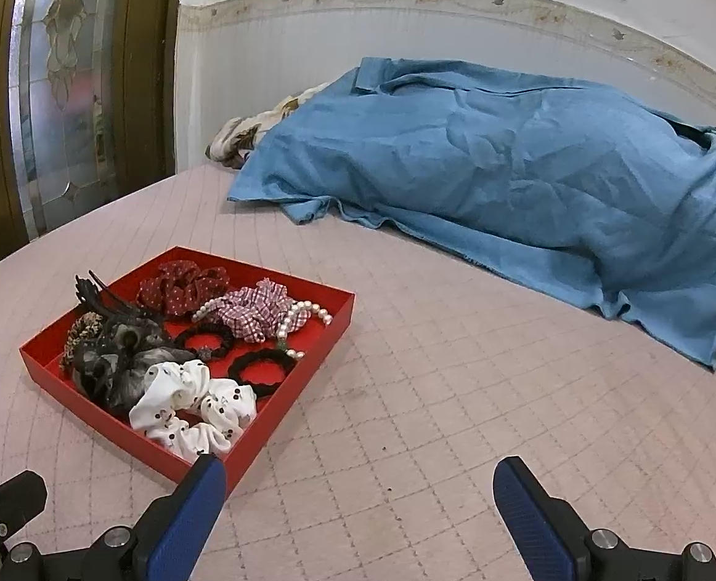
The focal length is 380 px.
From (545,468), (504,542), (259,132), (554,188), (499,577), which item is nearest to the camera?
(499,577)

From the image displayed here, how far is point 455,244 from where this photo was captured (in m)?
0.597

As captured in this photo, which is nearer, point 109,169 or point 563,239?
point 563,239

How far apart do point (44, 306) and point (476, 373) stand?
507 mm

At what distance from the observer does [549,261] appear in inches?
21.83

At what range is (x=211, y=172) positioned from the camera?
823 millimetres

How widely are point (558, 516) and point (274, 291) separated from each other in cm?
34.0

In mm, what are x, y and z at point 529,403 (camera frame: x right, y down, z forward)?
(162, 101, 316)

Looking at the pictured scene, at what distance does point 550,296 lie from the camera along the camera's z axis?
1.682ft

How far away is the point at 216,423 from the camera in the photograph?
0.218m

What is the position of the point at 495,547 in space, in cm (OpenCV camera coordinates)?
(9.0, 16.1, 18.8)

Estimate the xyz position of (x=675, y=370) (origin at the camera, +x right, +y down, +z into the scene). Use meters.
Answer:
(0.449, 0.090, 0.384)

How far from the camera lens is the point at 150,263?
385 mm

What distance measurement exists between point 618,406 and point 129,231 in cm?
74.2

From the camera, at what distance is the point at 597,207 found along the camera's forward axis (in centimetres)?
50.0

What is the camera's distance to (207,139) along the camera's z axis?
120.5 centimetres

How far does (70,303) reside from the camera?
0.357 m

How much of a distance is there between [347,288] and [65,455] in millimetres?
347

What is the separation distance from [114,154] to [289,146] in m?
0.700

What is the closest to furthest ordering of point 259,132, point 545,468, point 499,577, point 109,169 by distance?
point 499,577 < point 545,468 < point 259,132 < point 109,169

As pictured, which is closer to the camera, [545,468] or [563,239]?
[545,468]

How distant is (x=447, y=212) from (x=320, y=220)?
0.702 ft

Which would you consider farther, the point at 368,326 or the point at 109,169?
the point at 109,169
